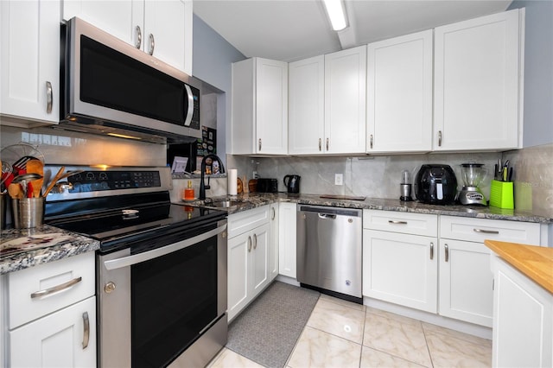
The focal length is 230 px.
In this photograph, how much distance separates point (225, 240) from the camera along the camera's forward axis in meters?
1.45

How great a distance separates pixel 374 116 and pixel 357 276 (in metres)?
1.47

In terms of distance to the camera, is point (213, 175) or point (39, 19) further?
point (213, 175)

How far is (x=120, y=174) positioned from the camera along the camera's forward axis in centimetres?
141

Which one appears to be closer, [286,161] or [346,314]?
[346,314]

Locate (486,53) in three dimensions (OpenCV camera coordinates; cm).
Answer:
(162, -100, 174)

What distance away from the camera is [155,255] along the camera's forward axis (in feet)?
3.23

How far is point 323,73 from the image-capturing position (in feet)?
7.72

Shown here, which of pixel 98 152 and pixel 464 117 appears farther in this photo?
pixel 464 117

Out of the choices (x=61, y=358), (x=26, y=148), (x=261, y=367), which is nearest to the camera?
(x=61, y=358)

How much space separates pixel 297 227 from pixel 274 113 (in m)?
1.27

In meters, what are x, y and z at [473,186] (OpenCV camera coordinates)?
(1.69, 0.02, 1.94)

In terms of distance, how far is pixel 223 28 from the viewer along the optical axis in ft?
7.04

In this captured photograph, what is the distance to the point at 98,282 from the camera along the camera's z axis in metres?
0.82

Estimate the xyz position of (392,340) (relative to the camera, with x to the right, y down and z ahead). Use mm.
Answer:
(809, 1091, 1568)

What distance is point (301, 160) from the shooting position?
2.82 m

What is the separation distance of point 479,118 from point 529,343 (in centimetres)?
167

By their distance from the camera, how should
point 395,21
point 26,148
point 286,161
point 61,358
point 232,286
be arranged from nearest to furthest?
point 61,358, point 26,148, point 232,286, point 395,21, point 286,161

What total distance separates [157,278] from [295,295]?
1474 mm

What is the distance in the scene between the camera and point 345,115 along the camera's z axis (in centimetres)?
227

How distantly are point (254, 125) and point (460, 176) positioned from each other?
2052 mm

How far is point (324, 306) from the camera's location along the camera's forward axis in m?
1.97

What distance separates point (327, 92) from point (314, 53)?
597mm
